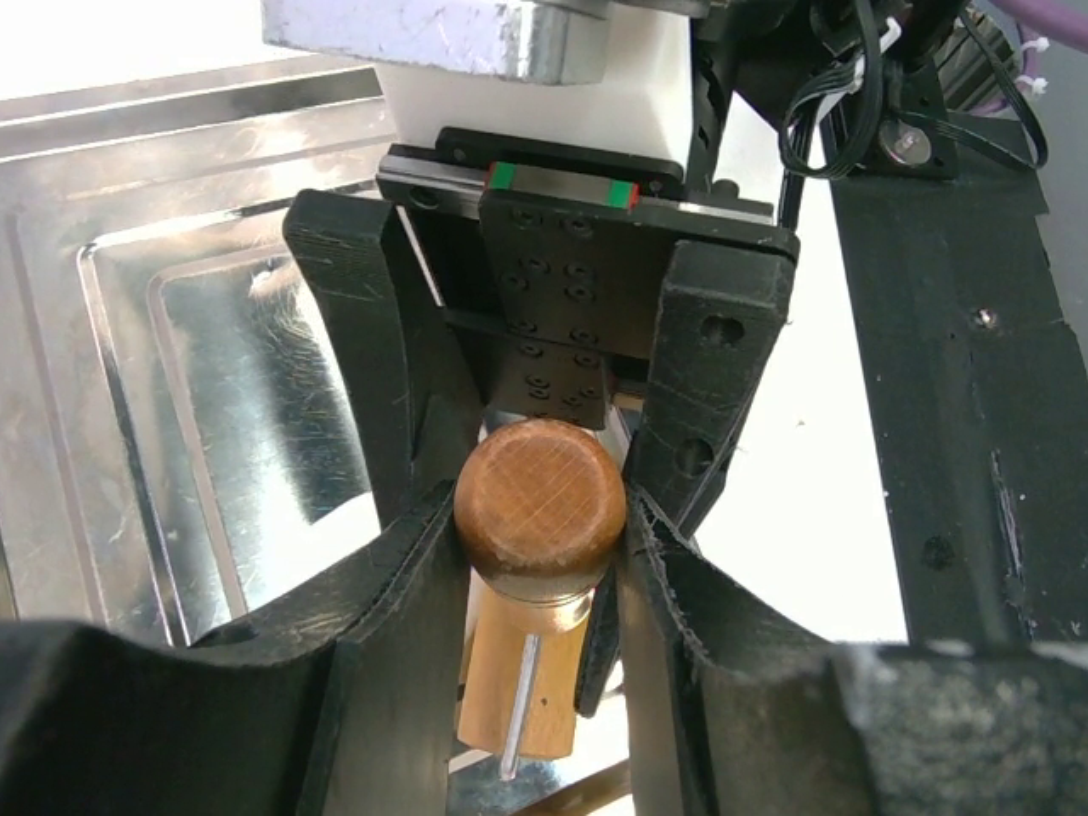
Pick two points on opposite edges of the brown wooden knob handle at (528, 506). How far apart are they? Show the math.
Physical size ≈ 2.6 cm
Edge pixels: (460, 479), (616, 542)
Size in the image = √((616 - 460)² + (542 - 479)²) = 168 px
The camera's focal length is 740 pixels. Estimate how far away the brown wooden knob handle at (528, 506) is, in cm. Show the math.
Distance from the camera = focal length · physical size / size in the image = 740 · 2.6 / 168 = 11.5 cm
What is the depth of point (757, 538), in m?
0.319
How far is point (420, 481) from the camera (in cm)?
17.4
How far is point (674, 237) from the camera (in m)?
0.130
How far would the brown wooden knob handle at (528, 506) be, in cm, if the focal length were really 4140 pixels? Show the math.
Distance from the camera = focal length · physical size / size in the image = 4140 · 2.6 / 168 = 64.1 cm
